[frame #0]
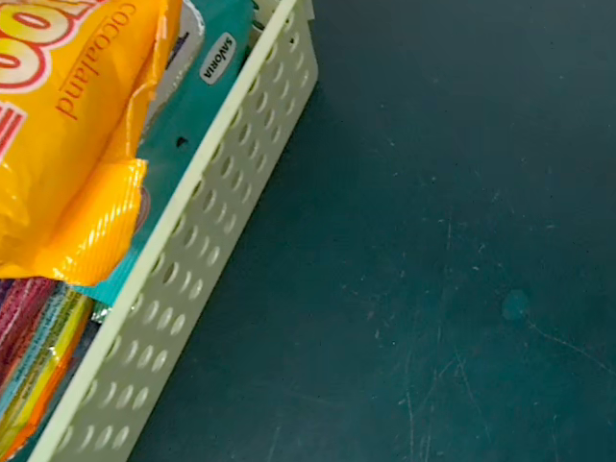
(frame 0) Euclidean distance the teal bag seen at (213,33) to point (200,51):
1 centimeter
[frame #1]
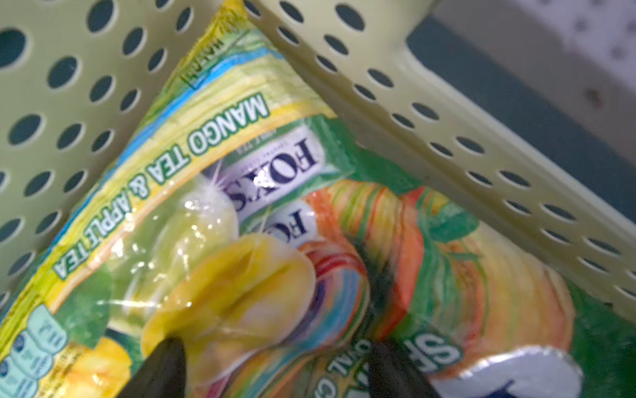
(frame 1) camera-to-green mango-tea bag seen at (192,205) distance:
10 centimeters
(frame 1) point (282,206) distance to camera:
10 centimeters
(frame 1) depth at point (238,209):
10 centimeters
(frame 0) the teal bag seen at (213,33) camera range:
31 centimeters
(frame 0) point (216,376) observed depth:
33 centimeters
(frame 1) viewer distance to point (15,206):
10 centimeters
